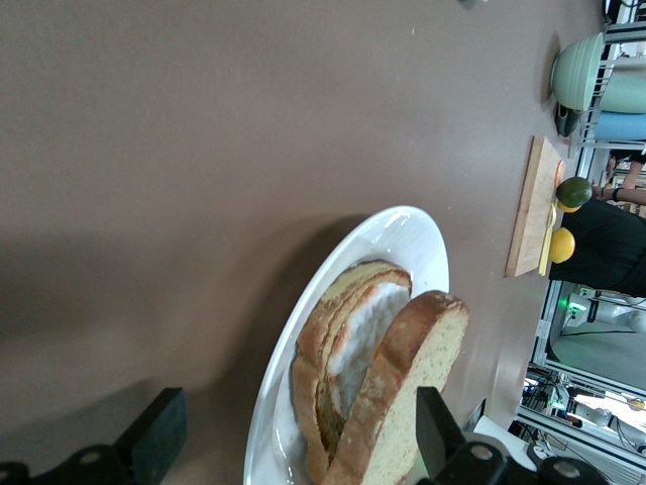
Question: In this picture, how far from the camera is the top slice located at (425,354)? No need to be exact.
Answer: About 21 cm

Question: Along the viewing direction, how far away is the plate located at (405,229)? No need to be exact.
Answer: About 25 cm

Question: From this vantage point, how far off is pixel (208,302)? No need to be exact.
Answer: About 17 cm

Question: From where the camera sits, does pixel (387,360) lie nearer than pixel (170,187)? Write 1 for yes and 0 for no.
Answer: 0

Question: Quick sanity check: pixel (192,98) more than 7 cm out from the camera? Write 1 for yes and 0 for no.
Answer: 1

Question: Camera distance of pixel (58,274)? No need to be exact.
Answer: About 12 cm

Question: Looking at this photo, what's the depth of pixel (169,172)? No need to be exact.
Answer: About 14 cm

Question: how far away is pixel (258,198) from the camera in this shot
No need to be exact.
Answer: About 18 cm

